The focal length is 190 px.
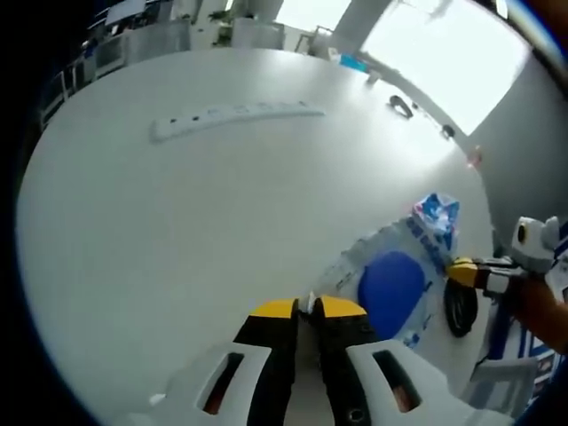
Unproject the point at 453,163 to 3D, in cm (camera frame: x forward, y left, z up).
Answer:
(59.7, -65.6, 23.4)

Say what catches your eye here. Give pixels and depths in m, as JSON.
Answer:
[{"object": "long white power strip", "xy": [232, 116], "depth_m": 0.232}]

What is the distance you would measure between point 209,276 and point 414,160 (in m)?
0.459

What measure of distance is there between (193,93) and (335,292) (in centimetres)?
36.7

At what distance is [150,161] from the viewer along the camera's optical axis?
0.153 metres

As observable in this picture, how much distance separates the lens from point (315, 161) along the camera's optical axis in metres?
0.235

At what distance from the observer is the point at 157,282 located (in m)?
0.108

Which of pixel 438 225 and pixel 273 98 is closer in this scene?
pixel 438 225

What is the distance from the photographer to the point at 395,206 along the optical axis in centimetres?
25.0

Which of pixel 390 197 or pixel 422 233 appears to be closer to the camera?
pixel 422 233

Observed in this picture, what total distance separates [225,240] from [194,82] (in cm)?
35.1

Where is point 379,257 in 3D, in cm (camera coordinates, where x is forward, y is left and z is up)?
(17.3, -7.7, -4.0)

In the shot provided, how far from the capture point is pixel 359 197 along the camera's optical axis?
0.756 ft

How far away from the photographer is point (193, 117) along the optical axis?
20.6 centimetres

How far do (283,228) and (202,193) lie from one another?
8.4 cm

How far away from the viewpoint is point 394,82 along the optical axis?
1670mm

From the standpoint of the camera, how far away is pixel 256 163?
20.0 cm

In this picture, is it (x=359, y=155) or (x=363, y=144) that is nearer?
(x=359, y=155)
